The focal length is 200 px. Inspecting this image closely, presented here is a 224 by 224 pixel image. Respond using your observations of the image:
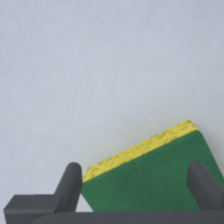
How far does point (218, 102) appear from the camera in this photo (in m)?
0.16

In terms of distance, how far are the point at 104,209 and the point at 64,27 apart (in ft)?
0.50

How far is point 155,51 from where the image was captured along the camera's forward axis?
15.5 centimetres

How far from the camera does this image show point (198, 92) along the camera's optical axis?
6.26 inches

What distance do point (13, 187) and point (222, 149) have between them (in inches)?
8.29

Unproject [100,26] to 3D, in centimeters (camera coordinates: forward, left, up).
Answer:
(15.5, 0.9, 6.7)

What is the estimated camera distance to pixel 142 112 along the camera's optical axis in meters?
0.17

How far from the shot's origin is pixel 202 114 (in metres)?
0.16

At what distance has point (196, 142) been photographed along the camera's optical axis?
13.9 cm

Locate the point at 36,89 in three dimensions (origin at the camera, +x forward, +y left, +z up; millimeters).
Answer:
(175, 66, 19)

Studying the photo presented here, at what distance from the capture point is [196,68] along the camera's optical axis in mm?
154

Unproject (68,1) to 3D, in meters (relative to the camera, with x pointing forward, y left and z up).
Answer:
(0.153, 0.033, 0.085)

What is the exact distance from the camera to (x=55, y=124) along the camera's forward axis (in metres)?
0.18

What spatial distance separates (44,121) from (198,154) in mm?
134

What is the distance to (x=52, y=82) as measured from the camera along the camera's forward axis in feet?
0.56
